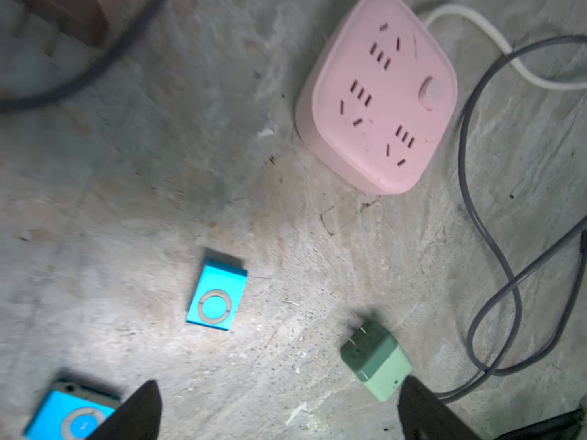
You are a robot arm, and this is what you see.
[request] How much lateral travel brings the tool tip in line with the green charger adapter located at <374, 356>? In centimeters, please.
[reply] 7.2cm to the right.
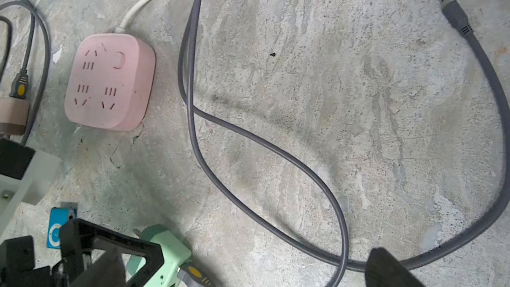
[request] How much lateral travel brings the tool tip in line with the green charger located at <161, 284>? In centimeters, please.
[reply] 7.0cm to the left.
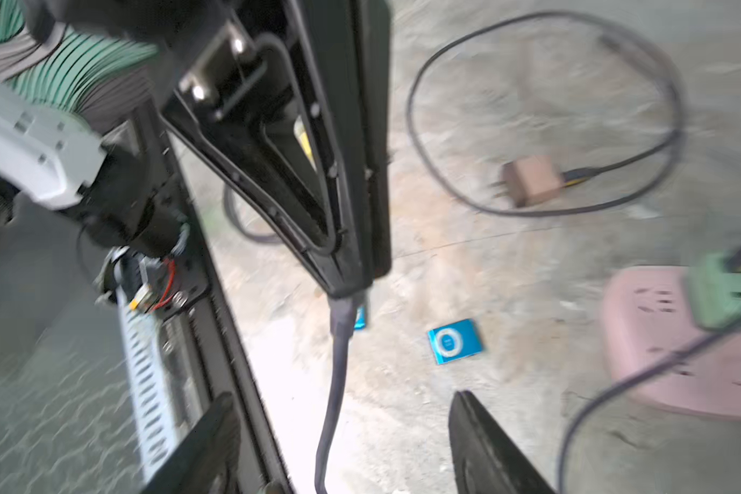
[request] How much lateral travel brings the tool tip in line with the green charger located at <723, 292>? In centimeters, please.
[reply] 25.1cm to the right.
